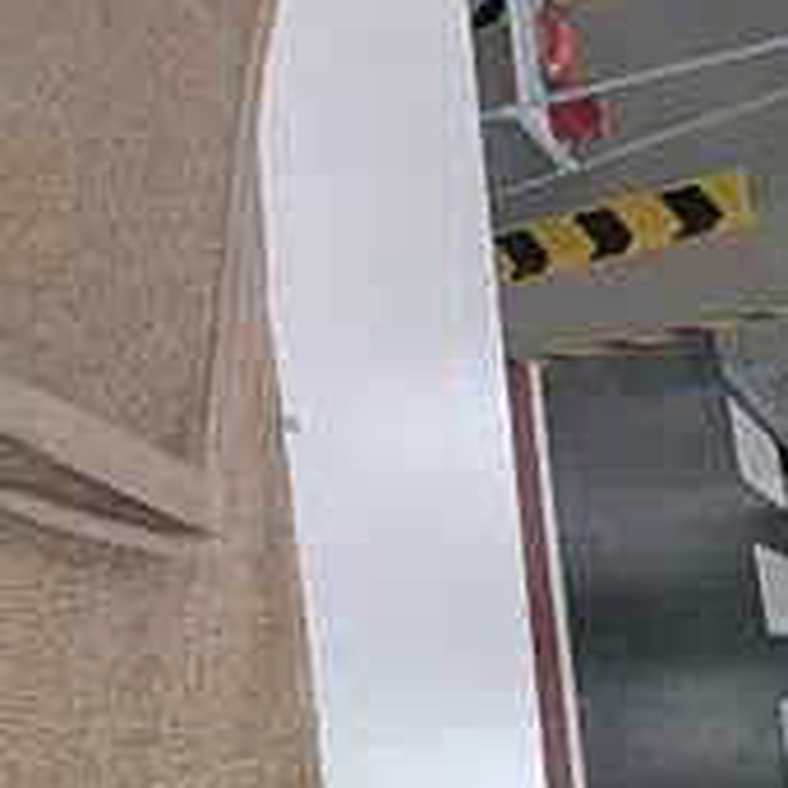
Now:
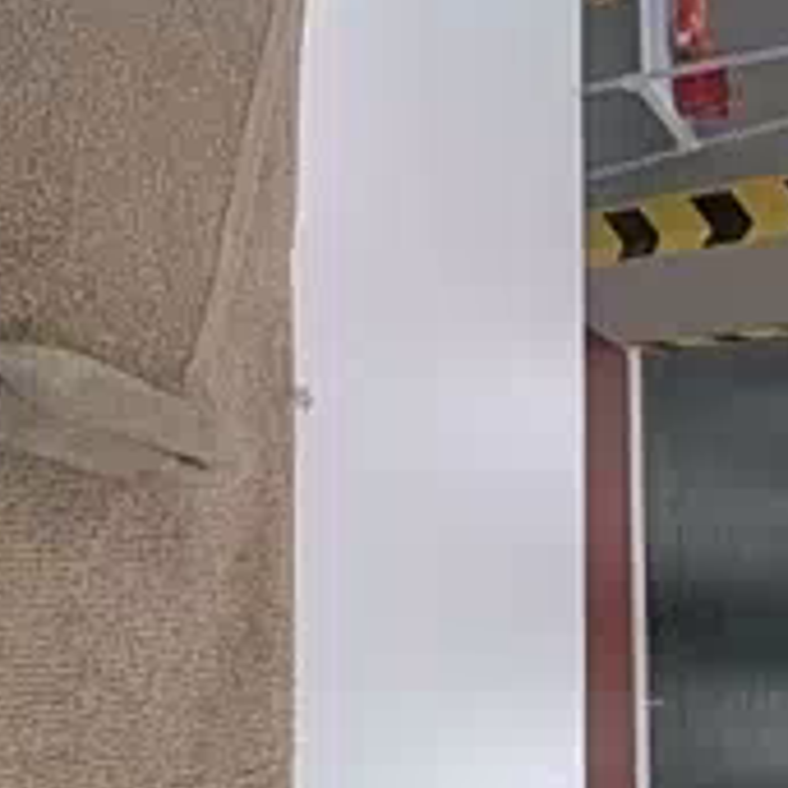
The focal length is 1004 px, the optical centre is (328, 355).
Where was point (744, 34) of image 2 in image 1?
[605, 63]
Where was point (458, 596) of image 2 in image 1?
[422, 597]
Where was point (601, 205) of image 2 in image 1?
[497, 229]
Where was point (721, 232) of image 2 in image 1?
[604, 247]
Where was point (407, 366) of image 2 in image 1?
[362, 397]
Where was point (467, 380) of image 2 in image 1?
[411, 405]
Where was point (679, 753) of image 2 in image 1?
[610, 750]
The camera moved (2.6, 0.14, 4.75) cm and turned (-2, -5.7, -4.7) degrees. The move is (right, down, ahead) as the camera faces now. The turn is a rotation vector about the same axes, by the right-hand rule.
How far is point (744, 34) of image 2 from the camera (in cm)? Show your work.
Match in image 1: (605, 63)
Lens distortion: small
With the camera's turn undone = (605, 63) rotated by (2, 5.7, 4.7) degrees = (745, 43)
Parallax in y = 43 − 34 = 9 px, too small to triangulate
Depth ≈ 210.9 cm
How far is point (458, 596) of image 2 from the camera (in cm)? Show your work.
Match in image 1: (422, 597)
Lens distortion: small
With the camera's turn undone = (422, 597) rotated by (2, 5.7, 4.7) degrees = (504, 574)
Parallax in x = 504 − 458 = 46 px
Pixels from centre = 504 − 328 = 176 px
Depth = (focal length × move right − pixels from centre × move ahead) ÷ parallax = (1004 × 2.6 − 176 × 4.75) ÷ 46 = (2610.4 − 836) ÷ 46 = 1774.4 ÷ 46 = 38.6 cm
